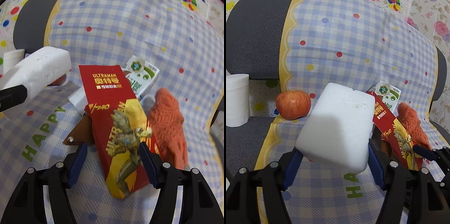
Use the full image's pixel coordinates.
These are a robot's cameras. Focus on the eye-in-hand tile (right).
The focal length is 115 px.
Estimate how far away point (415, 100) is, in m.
0.361
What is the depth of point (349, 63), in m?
0.242
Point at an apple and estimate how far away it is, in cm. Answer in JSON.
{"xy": [293, 105], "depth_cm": 22.2}
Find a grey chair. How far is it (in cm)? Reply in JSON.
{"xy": [254, 32], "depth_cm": 15.6}
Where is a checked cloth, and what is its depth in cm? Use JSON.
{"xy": [334, 44], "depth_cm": 21.5}
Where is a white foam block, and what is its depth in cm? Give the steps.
Location: (336, 126)
Opposite edges: (308, 117), (370, 137)
Size in the image = √((370 - 308)² + (137 - 117)²) = 65 px
Physical size ≈ 6.4 cm
Distance from the camera = focal length × physical size / size in the image = 115 × 6.4 / 65 = 11.3 cm
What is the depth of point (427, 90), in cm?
34.6
